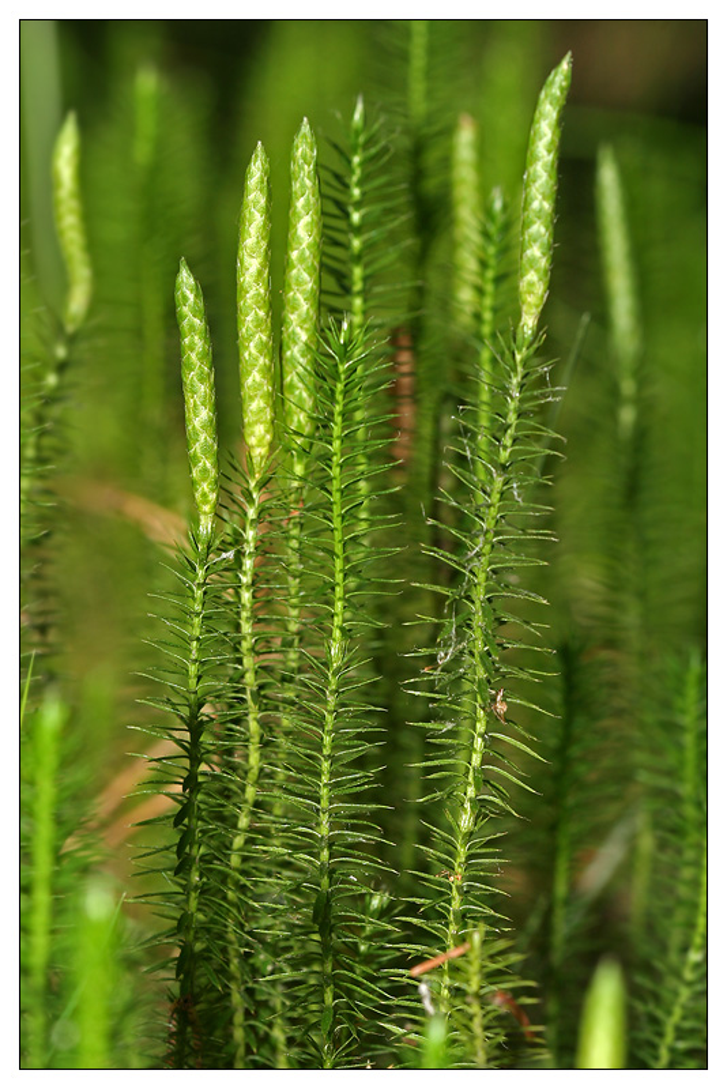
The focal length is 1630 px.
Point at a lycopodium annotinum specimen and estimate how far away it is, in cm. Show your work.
Location: (493, 566)
Opposite edges: (445, 1009), (568, 56)
Apparent size = √((568 - 445)² + (1009 - 56)²) = 961 px
Physical size ≈ 14.6 cm
Depth = focal length · physical size / apparent size = 1630 · 14.6 / 961 = 24.8 cm
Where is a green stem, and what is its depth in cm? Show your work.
Location: (332, 722)
Opposite edges: (327, 1065), (343, 351)
Apparent size = √((343 - 327)² + (1065 - 351)²) = 714 px
Physical size ≈ 10.7 cm
Depth = focal length · physical size / apparent size = 1630 · 10.7 / 714 = 24.4 cm
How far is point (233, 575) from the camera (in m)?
0.256
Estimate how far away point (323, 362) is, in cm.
24.7
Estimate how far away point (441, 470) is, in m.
0.342
